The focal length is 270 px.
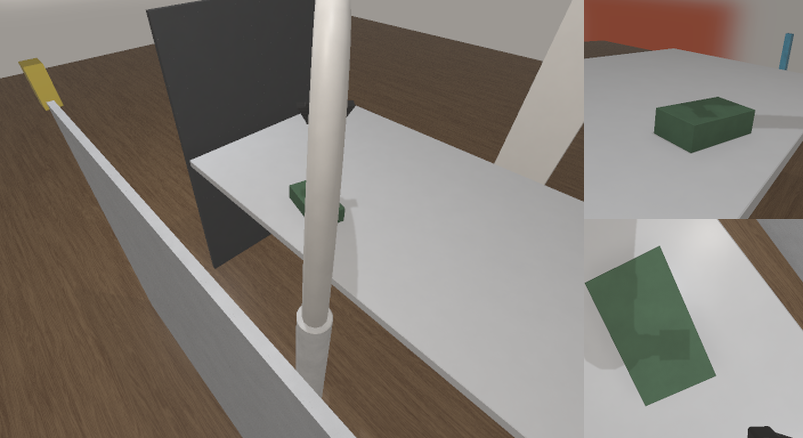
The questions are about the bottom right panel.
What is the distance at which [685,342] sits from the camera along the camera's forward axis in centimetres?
36.7

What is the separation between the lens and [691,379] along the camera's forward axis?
37.6 cm

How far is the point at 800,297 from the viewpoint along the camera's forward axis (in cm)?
118.8

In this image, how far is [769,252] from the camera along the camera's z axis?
44.88 inches

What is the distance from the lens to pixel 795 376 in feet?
1.519

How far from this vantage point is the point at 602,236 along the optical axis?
1.246 ft

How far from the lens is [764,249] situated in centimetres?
113.5

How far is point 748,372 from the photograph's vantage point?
1.471 feet

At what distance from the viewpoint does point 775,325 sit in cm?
44.5
